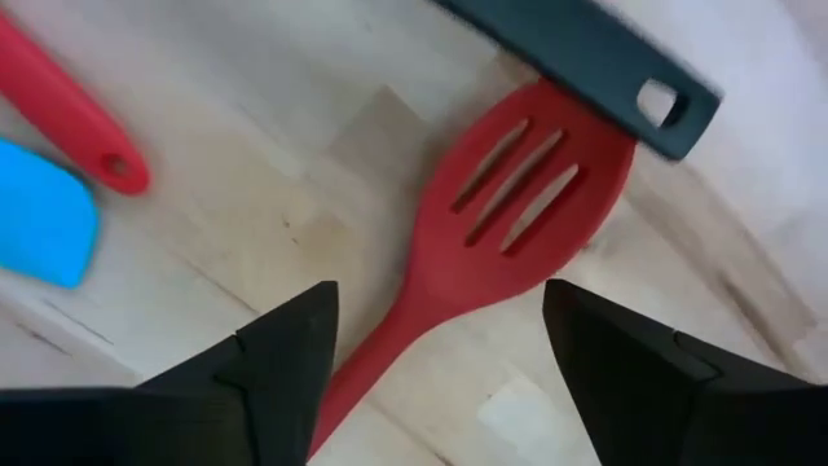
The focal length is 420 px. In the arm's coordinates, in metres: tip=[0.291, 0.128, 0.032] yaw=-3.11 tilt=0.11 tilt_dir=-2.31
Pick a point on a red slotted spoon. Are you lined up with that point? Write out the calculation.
Red slotted spoon: at (498, 227)
Going straight down, the gripper lands at: (434, 256)
Error right in the image ≈ 0.022 m
Error up in the image ≈ 0.010 m
Image right, in the arm's axes = (cos(yaw), sin(yaw)) = (cos(-3.11), sin(-3.11)) = (-1.000, -0.032)
Image up, in the arm's axes = (-sin(yaw), cos(yaw)) = (0.032, -1.000)
Move = error right * image right + error up * image up = 0.022 * (-1.000, -0.032) + 0.010 * (0.032, -1.000) = (-0.022, -0.011) m
Goal = tip + move = (0.291, 0.128) + (-0.022, -0.011) = (0.269, 0.117) m
Distance to move = sqrt((-0.022)^2 + (-0.011)^2) = 0.025 m
Lined up (within 0.02 m)? 0.025 >= 0.02, so no
